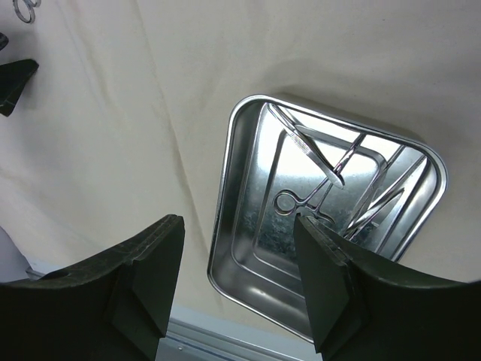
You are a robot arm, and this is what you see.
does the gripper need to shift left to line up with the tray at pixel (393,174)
no
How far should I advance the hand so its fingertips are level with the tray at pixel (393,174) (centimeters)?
7.6
